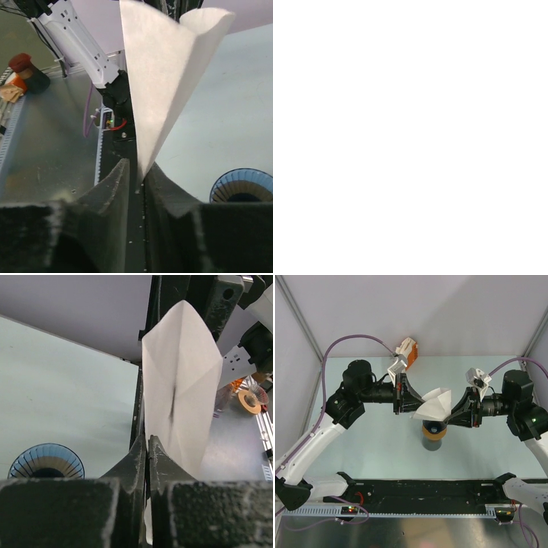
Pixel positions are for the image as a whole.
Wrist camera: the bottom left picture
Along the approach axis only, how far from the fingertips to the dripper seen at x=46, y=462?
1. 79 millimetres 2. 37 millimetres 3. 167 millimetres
1.
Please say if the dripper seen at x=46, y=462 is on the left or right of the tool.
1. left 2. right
1.
